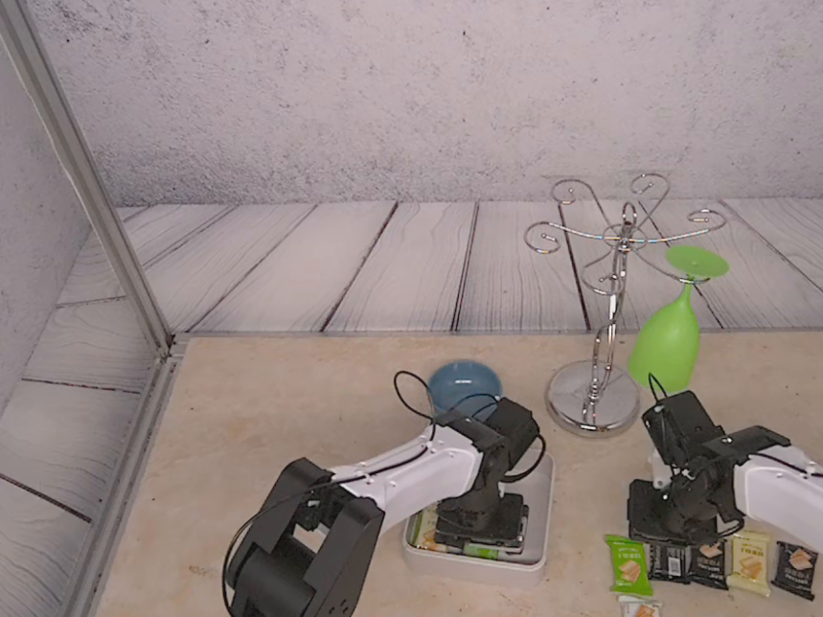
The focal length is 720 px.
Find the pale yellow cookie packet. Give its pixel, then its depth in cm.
(749, 552), 95.9 cm
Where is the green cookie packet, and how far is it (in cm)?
(629, 561), 94.9 cm
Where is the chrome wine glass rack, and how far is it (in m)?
(599, 398), 1.126 m
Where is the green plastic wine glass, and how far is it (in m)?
(665, 341), 0.896 m
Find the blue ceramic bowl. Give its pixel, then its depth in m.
(455, 389), 1.127 m
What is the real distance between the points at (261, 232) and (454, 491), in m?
0.62
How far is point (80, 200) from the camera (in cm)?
103.5
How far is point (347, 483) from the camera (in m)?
0.59
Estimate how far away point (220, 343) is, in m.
1.25
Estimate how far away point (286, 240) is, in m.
1.13
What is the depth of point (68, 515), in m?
1.00
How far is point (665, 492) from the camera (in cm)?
79.8
